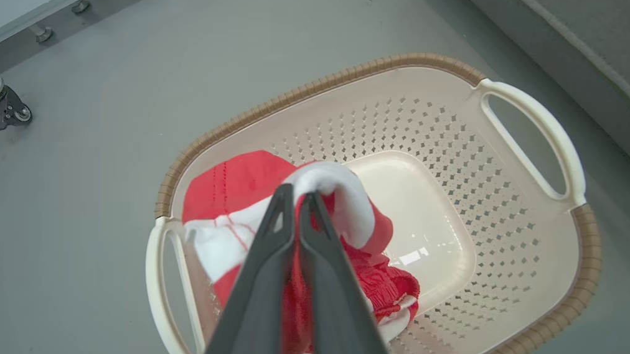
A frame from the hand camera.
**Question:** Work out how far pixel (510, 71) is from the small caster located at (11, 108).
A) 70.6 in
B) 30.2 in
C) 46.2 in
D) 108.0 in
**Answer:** B) 30.2 in

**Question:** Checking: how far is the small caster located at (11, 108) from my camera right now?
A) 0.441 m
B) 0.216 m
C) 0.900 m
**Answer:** A) 0.441 m

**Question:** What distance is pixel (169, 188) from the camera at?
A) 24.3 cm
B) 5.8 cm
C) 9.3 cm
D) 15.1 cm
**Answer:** A) 24.3 cm

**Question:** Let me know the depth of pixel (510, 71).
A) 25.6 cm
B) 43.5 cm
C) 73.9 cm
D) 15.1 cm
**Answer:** B) 43.5 cm

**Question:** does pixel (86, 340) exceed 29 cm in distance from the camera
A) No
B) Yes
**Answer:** B) Yes

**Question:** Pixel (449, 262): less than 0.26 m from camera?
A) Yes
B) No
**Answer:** B) No

